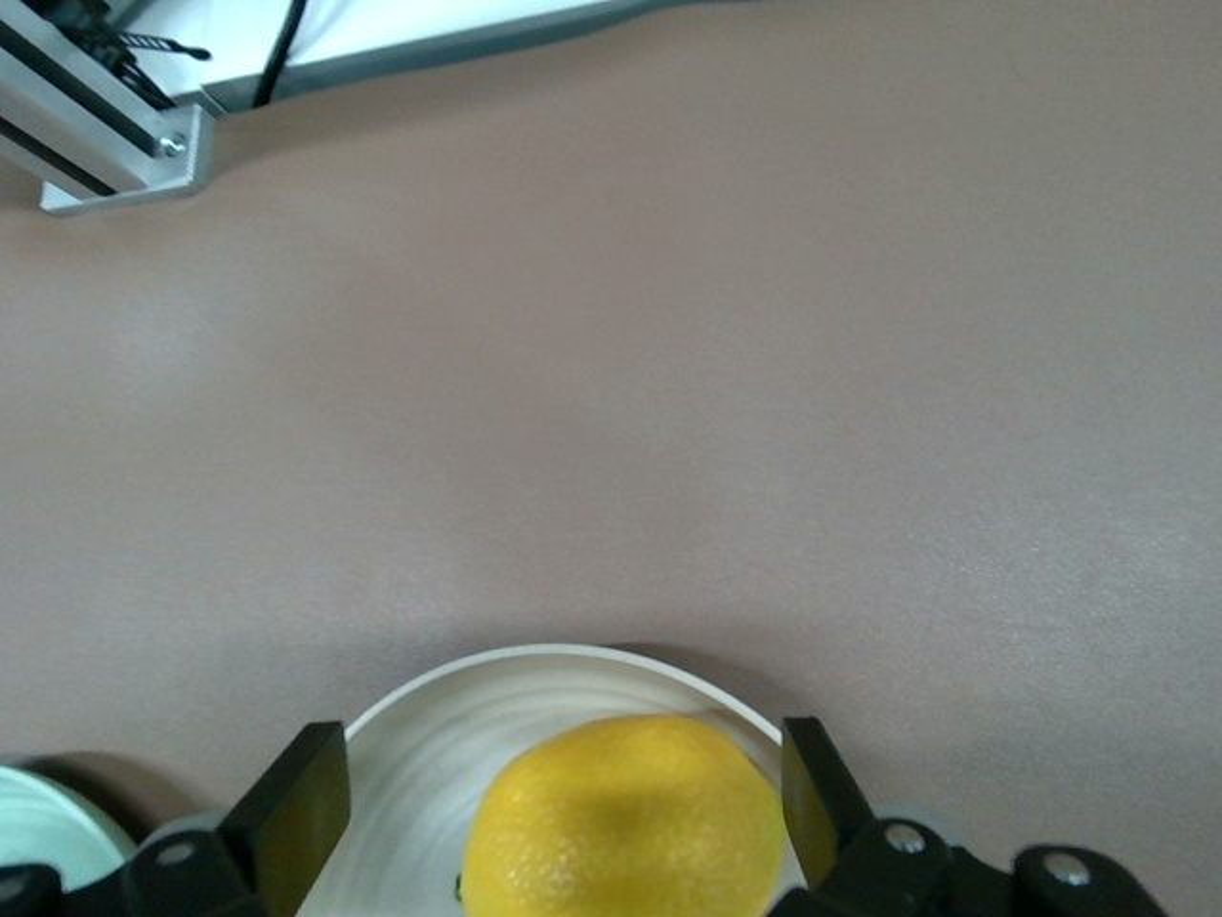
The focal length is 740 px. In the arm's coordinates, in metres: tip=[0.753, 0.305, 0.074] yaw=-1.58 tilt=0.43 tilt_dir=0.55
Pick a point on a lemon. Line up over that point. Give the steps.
Lemon: at (631, 816)
Where the gripper would land: (612, 713)
Offset right in the picture ~ 0.010 m
Offset up in the picture ~ -0.021 m
Picture right, in the arm's axes = (cos(yaw), sin(yaw)) = (cos(-1.58), sin(-1.58)) = (-0.009, -1.000)
Picture up, in the arm's axes = (-sin(yaw), cos(yaw)) = (1.000, -0.009)
Move = offset right * picture right + offset up * picture up = 0.010 * (-0.009, -1.000) + (-0.021) * (1.000, -0.009) = (-0.021, -0.010) m
New position = tip + move = (0.753, 0.305) + (-0.021, -0.010) = (0.732, 0.295) m
Length of the move = sqrt((-0.021)**2 + (-0.010)**2) = 0.023 m
Lined up before moving (within 0.02 m)? 0.023 >= 0.02, so no
